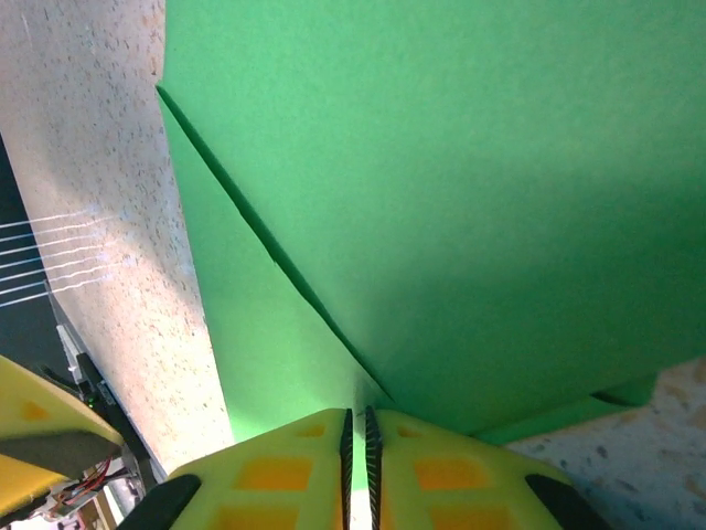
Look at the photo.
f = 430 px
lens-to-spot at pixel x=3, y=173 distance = 0.559 metres
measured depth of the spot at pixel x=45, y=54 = 0.227 metres
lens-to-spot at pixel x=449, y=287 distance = 0.068 metres
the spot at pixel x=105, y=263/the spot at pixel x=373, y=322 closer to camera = the spot at pixel x=373, y=322
